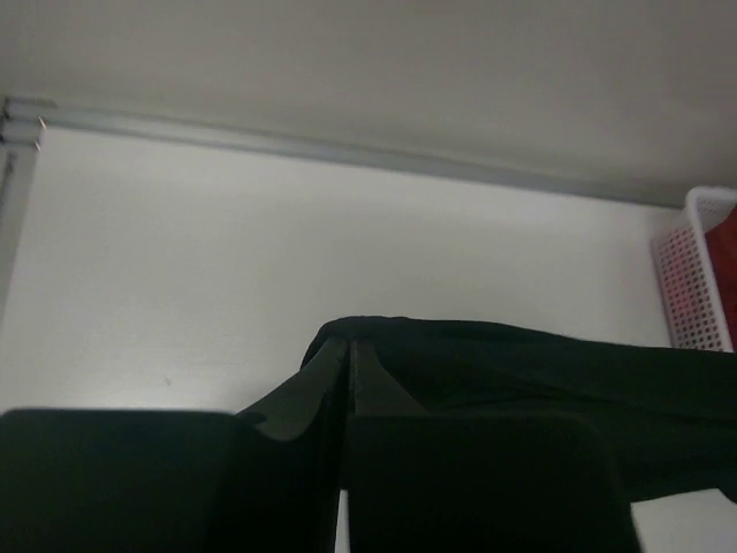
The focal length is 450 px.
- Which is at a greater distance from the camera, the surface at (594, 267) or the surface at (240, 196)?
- the surface at (594, 267)
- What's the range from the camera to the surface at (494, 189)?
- 0.672 m
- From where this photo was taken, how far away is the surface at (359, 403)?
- 0.084 m
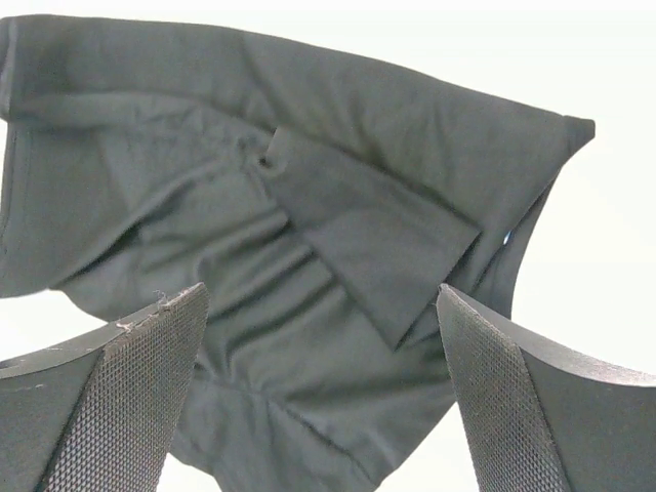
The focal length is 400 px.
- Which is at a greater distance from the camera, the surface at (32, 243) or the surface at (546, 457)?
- the surface at (32, 243)
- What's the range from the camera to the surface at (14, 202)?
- 0.458 m
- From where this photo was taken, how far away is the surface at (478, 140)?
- 0.248 m
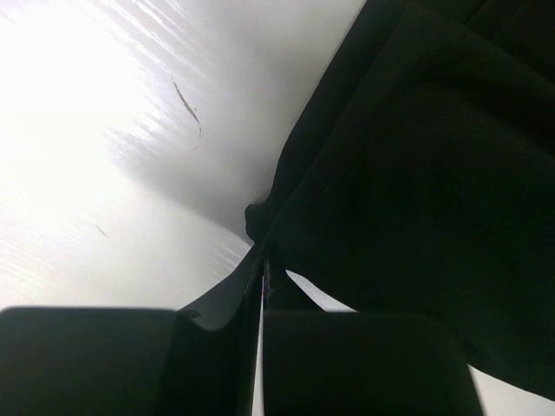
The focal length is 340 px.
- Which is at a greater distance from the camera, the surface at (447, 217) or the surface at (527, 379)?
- the surface at (527, 379)
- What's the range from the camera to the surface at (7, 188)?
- 0.131 m
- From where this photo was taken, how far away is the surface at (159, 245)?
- 0.150 m
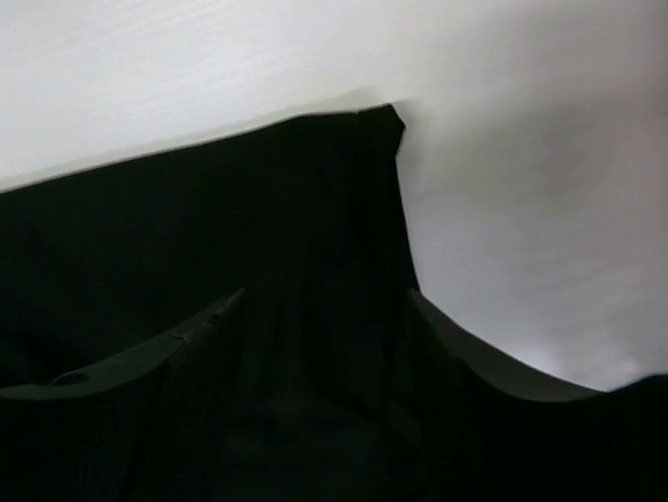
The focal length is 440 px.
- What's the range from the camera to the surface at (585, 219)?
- 0.183 m
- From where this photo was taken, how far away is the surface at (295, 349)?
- 0.209 m
